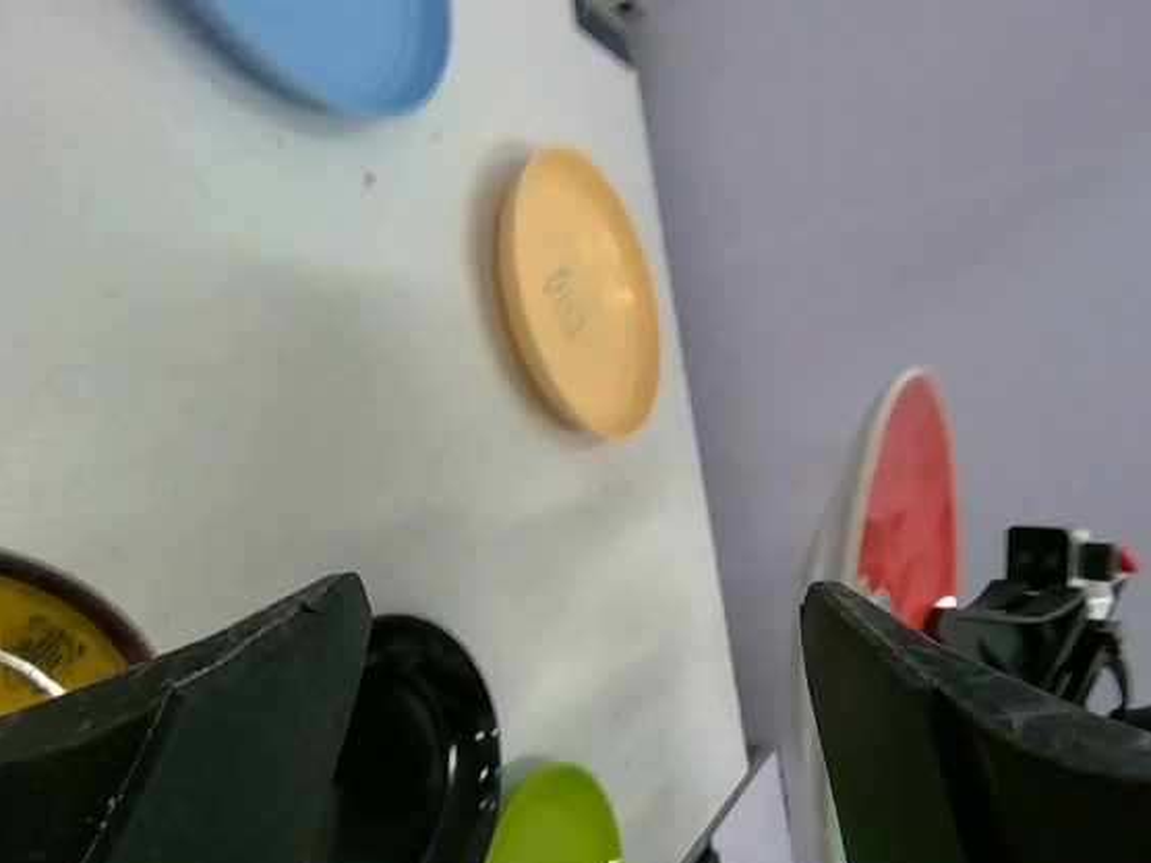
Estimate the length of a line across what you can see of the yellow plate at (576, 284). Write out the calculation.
True size ~ 19.7 cm
Edge pixels: (550, 149), (604, 433)
Size in pixels = sqrt((604 - 550)**2 + (433 - 149)**2) = 289 px
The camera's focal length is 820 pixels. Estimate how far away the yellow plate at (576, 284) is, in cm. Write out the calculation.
Depth = focal length * true size / size in pixels = 820 * 19.7 / 289 = 55.9 cm
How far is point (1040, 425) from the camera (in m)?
0.690
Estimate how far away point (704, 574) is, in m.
0.743
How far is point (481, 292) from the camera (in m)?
0.483
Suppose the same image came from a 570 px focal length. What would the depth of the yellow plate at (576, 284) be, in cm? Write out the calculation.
Depth = focal length * true size / size in pixels = 570 * 19.7 / 289 = 38.9 cm
